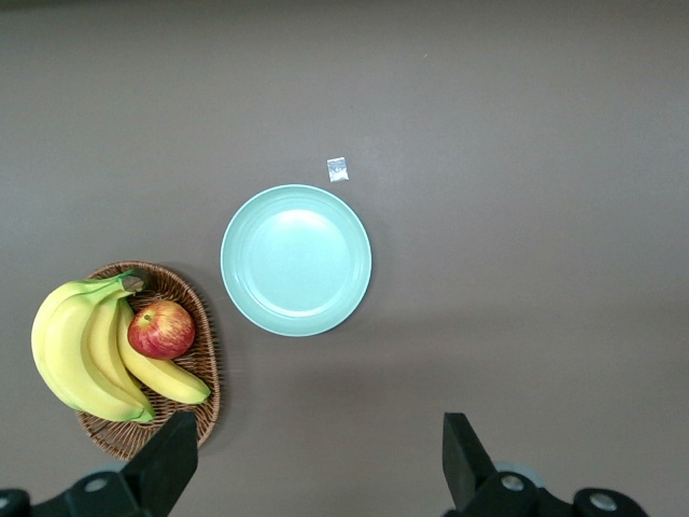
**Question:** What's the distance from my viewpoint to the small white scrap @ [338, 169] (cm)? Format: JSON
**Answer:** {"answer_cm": 55.5}

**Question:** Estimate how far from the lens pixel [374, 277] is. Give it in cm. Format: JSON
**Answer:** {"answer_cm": 56.1}

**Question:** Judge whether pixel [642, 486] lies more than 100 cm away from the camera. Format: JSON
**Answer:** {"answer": false}

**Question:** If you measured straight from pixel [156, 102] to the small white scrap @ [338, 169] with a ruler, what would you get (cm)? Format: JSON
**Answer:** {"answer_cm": 26.5}

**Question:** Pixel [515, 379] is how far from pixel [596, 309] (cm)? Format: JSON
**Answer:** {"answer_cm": 14.2}

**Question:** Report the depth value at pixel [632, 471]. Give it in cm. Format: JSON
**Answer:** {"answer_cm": 55.8}

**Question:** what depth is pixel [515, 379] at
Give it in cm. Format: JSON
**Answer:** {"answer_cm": 55.9}

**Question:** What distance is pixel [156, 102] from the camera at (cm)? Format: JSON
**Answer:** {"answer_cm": 56.3}

